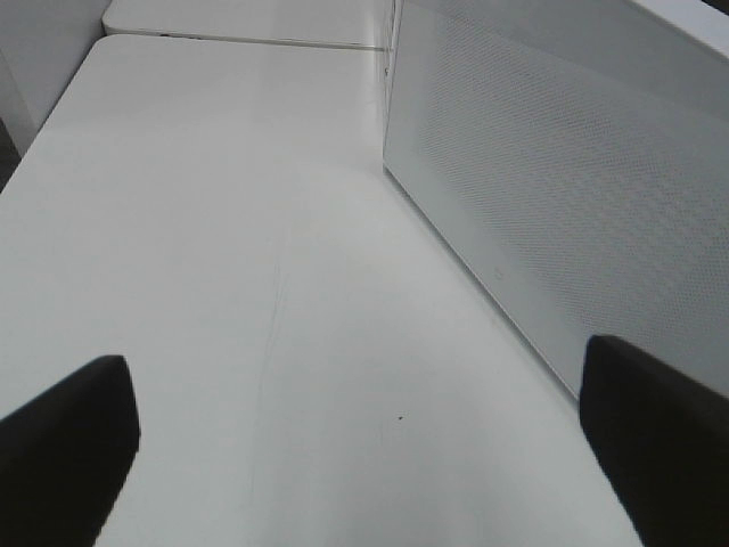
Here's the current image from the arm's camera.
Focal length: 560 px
between the spot at pixel (199, 507) and the spot at pixel (564, 373) which is further from camera
Answer in a sentence. The spot at pixel (564, 373) is further away.
If you measured from the camera, would the spot at pixel (73, 42) or the perforated microwave wall at (547, 193) be closer? Answer in a sentence. The perforated microwave wall at (547, 193) is nearer.
Work out how far the spot at pixel (343, 361) is from the camera's viewpoint. Tell me briefly. Somewhere near 16.4 inches.
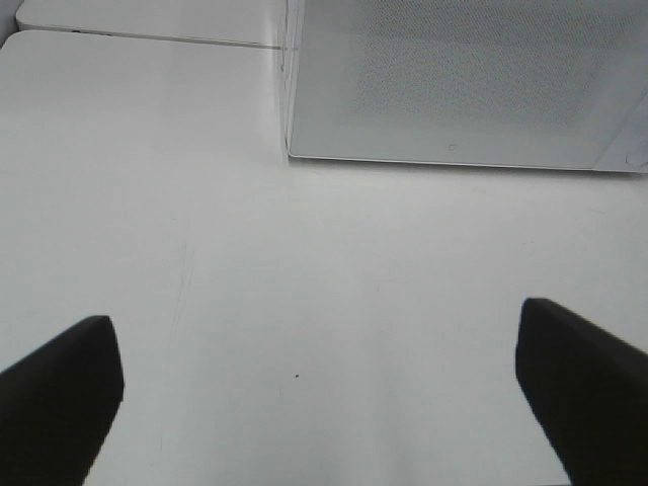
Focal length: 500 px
between the spot at pixel (497, 456) and the spot at pixel (373, 77) which is further from camera
Answer in a sentence. The spot at pixel (373, 77) is further away.
If you measured from the camera, would the spot at pixel (317, 322) or the spot at pixel (50, 378) be closer? Answer in a sentence. The spot at pixel (50, 378) is nearer.
Work out how far the microwave at (456, 81) is from the camera's viewpoint. Tell me briefly. Somewhere near 16.1 inches.
